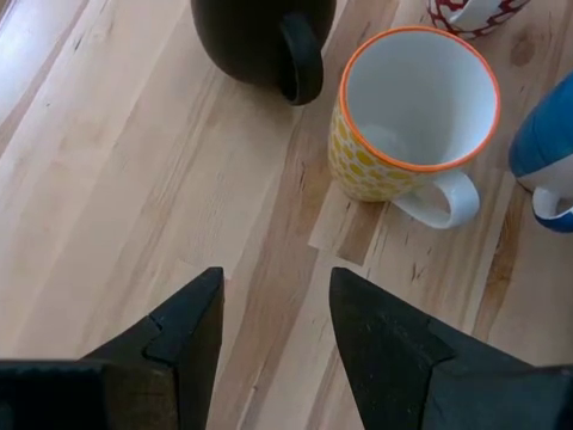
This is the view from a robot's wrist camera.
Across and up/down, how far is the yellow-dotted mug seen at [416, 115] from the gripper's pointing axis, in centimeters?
10.7 centimeters right, 3.1 centimeters up
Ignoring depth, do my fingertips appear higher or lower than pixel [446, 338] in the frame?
higher
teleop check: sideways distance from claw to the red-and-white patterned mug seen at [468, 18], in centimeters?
14.9 centimeters right
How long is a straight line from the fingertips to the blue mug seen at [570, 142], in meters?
about 0.225 meters
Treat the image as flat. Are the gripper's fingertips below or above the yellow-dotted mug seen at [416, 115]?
below
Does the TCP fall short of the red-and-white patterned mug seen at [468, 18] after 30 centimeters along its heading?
no
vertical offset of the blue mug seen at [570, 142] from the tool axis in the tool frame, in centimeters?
2.0 centimeters up
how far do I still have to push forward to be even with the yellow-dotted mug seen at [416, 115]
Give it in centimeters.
about 18.2 centimeters
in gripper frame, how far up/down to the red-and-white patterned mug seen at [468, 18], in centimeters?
9.7 centimeters up
